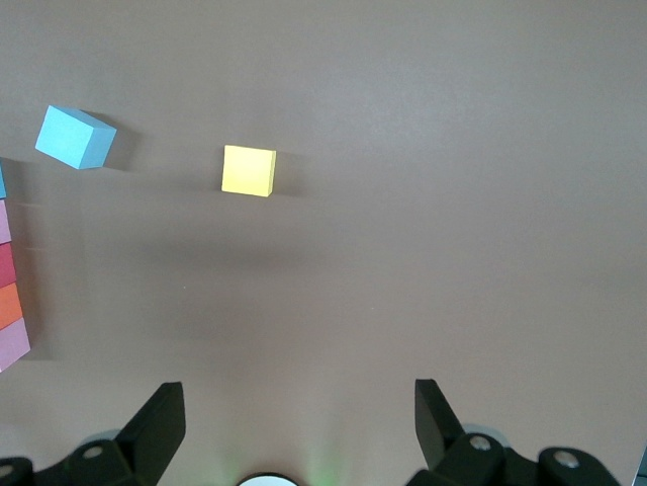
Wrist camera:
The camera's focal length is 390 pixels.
How far into the scene is point (314, 227), counting from the camera (cm)?
59.4 centimeters

I want to know how far point (241, 401) is from the camera. (Unit: cm)
66.8 centimeters

Between point (70, 79) and point (540, 384), how much farther out is the latter (cm)?
13.5 centimeters

What distance separates point (140, 257) from the camera (cm)?
60.0 centimeters

Does point (42, 116) fall at a range of less than 80 centimeters from the camera? (Y/N)
Y

Point (106, 99) — depth (cm)?
54.2 centimeters

Now find how far point (42, 116) is from point (106, 99). (Unit: cm)
9.5 centimeters

